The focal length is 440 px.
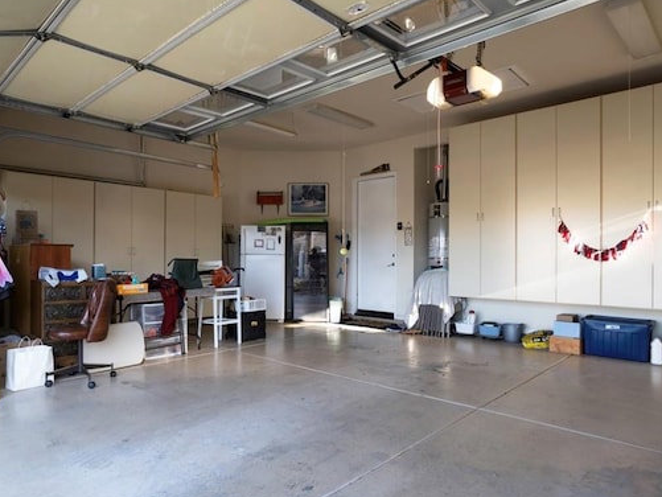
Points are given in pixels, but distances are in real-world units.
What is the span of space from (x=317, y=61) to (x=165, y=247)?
14.0 feet

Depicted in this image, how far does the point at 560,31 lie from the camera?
4.15 m

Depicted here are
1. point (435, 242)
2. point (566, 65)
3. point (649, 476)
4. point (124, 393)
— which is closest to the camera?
point (649, 476)

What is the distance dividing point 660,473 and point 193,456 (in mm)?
2583

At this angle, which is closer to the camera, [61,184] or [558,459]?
[558,459]

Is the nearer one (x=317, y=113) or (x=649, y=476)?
(x=649, y=476)

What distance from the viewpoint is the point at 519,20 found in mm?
2768

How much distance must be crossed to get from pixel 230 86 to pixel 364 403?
2.79 m

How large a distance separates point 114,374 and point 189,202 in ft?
11.4

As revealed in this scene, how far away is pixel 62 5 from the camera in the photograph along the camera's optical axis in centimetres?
226

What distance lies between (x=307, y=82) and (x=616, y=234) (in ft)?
13.4

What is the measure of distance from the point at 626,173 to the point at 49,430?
6.20m

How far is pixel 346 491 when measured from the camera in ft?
7.27

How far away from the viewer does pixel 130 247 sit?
6.23m

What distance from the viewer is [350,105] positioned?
19.8 ft

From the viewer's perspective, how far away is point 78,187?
5.72m

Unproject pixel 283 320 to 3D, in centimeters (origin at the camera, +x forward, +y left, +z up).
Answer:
(786, 86, -129)

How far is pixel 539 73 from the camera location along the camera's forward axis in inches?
203

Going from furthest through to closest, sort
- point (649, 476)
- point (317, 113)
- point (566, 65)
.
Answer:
point (317, 113), point (566, 65), point (649, 476)

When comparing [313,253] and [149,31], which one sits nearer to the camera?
[149,31]

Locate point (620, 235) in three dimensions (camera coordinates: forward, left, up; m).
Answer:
(5.35, -3.34, 0.14)

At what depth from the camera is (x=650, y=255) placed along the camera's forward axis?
5.17 m

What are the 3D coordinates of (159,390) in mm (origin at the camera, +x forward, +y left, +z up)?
(3753, 1499, -1238)
